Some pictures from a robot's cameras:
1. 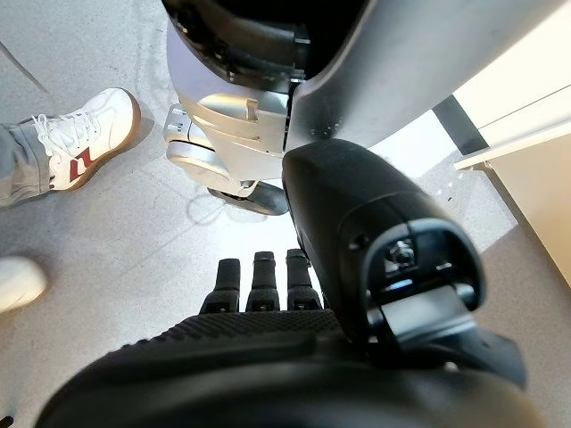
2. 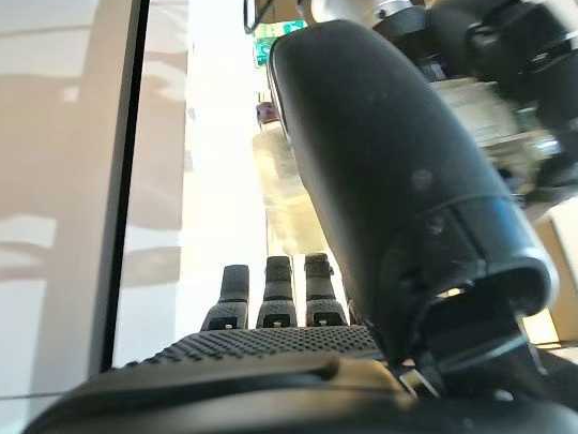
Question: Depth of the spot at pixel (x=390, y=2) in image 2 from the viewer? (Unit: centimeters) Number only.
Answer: 20.7

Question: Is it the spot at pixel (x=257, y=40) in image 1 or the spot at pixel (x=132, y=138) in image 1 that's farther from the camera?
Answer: spot at pixel (x=132, y=138) in image 1

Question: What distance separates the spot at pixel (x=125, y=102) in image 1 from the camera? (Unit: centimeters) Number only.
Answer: 61.6

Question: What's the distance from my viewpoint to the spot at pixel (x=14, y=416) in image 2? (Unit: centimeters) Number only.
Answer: 24.2

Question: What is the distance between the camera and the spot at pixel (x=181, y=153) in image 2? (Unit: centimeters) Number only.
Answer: 26.1

